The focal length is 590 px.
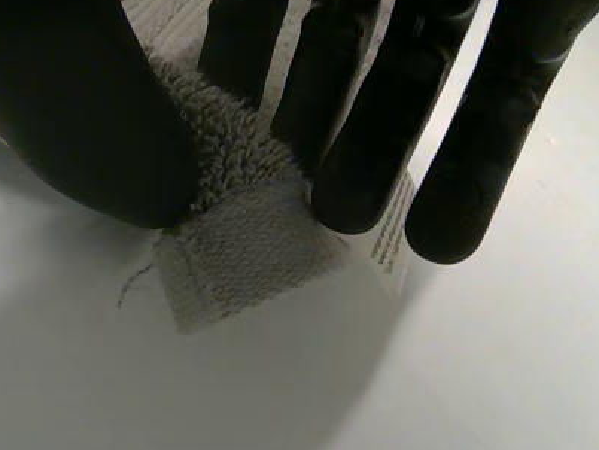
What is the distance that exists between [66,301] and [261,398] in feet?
0.165

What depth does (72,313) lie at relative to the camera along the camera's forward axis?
0.128 metres

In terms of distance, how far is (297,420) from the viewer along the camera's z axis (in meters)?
0.138

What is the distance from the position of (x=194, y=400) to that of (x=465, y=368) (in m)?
0.082

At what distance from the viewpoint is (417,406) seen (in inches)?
6.13

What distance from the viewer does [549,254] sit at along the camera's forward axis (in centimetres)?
22.0

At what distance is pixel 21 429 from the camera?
0.369 ft

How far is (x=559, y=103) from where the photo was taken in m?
0.321

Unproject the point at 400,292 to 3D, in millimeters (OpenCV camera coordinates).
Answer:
(29, 20, 172)

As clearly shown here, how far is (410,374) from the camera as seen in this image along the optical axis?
0.160 meters

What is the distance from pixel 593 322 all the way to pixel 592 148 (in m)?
0.123

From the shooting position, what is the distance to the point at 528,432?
0.167 m

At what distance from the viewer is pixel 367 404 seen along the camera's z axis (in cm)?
14.9

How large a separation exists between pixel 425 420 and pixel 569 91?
0.256 m

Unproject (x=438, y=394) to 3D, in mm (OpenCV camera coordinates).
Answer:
(38, 46, 161)

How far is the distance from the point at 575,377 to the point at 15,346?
6.46 inches

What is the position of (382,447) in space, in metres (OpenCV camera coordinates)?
(0.020, 0.055, 0.144)
